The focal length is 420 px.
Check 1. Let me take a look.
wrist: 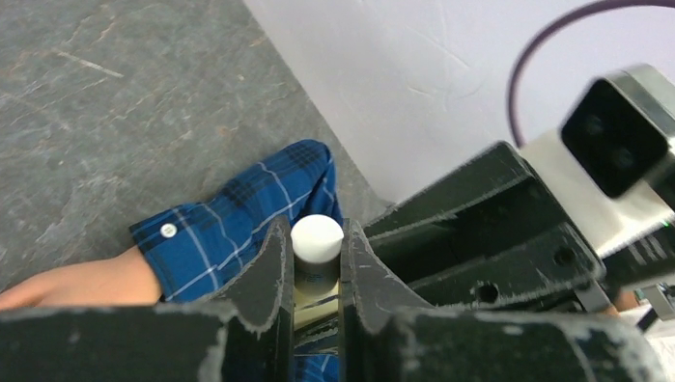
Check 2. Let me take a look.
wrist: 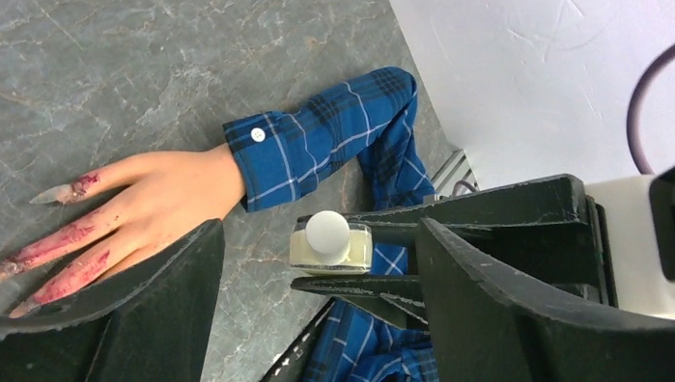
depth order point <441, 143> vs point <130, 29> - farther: Point <441, 143>.
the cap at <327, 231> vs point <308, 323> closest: The cap at <327, 231>.
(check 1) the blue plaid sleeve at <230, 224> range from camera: 42.3cm.
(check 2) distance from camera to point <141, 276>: 9.3cm.
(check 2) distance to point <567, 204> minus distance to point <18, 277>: -8.1cm.
